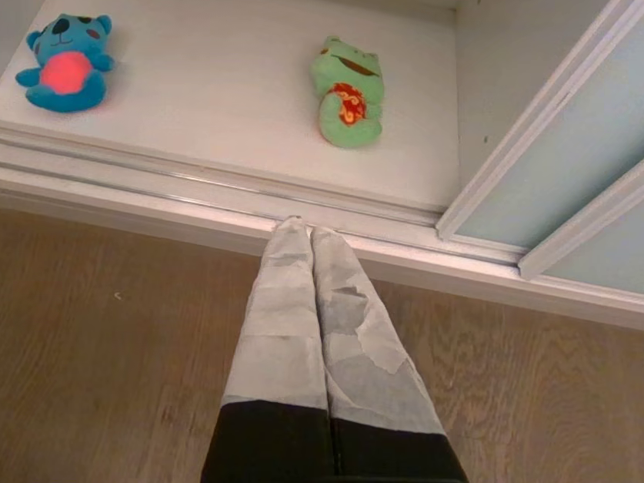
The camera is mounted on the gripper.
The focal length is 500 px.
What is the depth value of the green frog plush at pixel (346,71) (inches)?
30.4 in, roughly.
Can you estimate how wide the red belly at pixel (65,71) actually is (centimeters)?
Around 6.3 cm across.
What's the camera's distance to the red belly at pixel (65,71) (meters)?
I'd say 0.734 m.
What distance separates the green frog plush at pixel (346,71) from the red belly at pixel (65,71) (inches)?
They're about 16.8 in apart.
